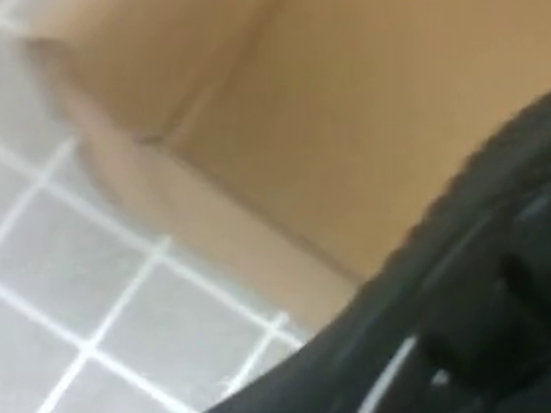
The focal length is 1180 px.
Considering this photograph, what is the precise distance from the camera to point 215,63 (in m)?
0.410

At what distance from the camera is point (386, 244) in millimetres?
392

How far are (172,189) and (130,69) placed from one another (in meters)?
0.038

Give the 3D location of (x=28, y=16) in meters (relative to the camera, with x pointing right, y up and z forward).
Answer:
(-0.088, 0.067, 0.437)

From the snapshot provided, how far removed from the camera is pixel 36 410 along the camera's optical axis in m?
0.396

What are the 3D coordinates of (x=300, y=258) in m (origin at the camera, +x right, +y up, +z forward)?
(0.006, -0.013, 0.297)

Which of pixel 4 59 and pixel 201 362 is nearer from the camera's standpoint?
pixel 201 362

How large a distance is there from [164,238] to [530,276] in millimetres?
278

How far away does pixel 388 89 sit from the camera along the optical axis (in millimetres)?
408

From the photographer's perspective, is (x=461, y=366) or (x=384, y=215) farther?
(x=384, y=215)

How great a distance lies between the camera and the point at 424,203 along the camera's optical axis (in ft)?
1.295

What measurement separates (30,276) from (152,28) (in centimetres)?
11.4

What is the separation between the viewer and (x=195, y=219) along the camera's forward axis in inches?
13.59

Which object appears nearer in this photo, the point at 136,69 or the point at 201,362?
the point at 136,69

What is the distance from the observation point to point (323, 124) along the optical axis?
0.405 metres

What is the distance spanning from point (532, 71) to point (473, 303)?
27.7 cm

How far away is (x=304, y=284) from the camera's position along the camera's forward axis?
32.5cm
